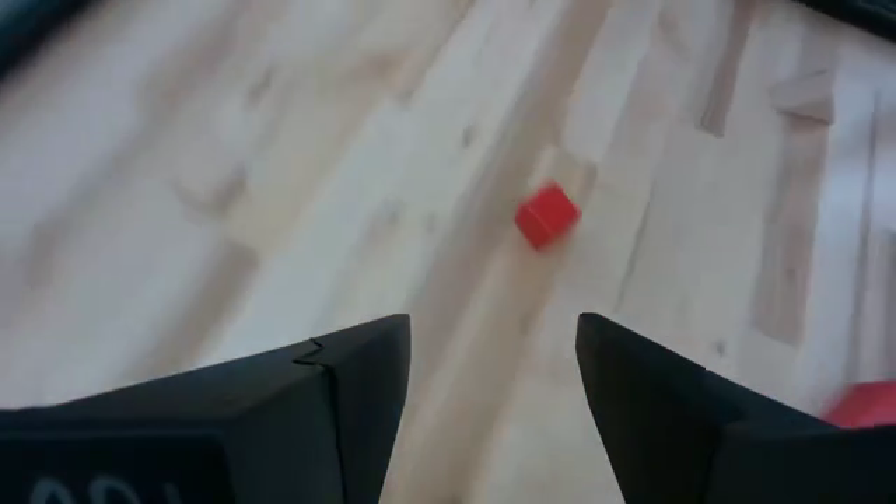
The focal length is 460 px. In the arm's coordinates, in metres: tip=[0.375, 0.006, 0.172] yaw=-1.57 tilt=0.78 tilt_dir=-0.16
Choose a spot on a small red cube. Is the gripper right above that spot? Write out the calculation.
Small red cube: at (549, 214)
Going straight down, the gripper lands at: (424, 408)
Error right in the image: about 0.076 m
Error up in the image: about 0.119 m
Image right, in the arm's axes = (cos(yaw), sin(yaw)) = (cos(-1.57), sin(-1.57)) = (0.001, -1.000)
Image up, in the arm's axes = (-sin(yaw), cos(yaw)) = (1.000, 0.001)
Move = error right * image right + error up * image up = 0.076 * (0.001, -1.000) + 0.119 * (1.000, 0.001) = (0.119, -0.076) m
Target = tip + move = (0.375, 0.006) + (0.119, -0.076) = (0.494, -0.070) m
Distance to move = sqrt(0.119^2 + (-0.076)^2) = 0.141 m
Lined up (within 0.02 m)? 0.141 >= 0.02, so no
